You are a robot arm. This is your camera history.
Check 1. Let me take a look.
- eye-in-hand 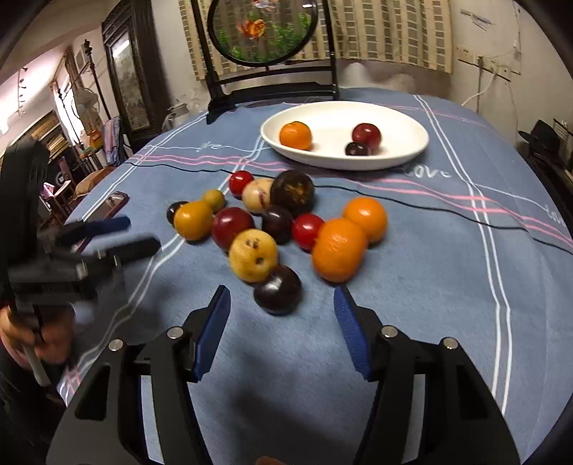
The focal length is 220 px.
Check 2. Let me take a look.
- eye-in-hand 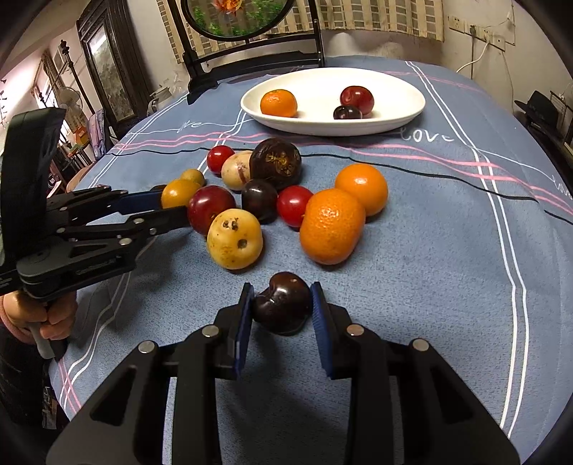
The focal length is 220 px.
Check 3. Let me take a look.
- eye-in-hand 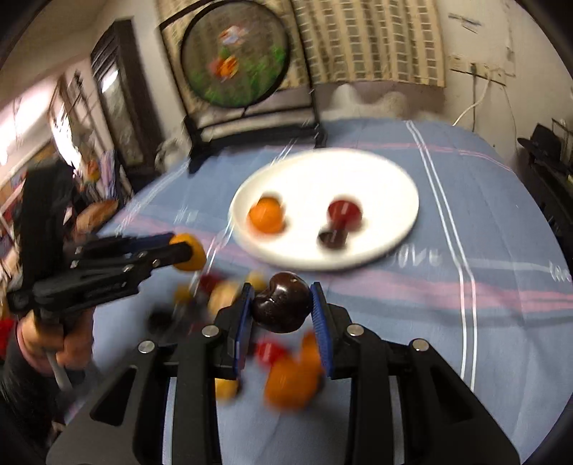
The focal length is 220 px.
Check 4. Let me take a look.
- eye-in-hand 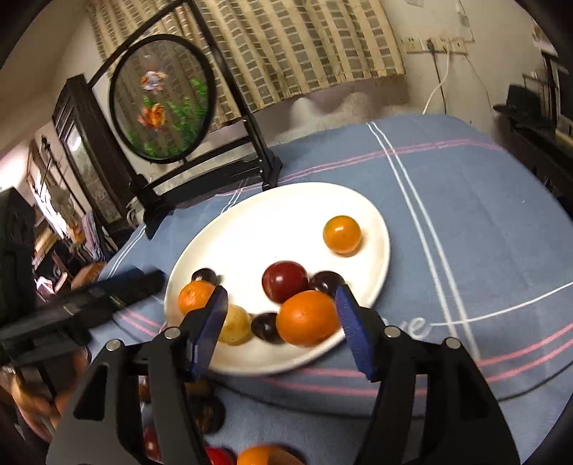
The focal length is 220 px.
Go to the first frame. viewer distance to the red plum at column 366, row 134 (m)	0.25
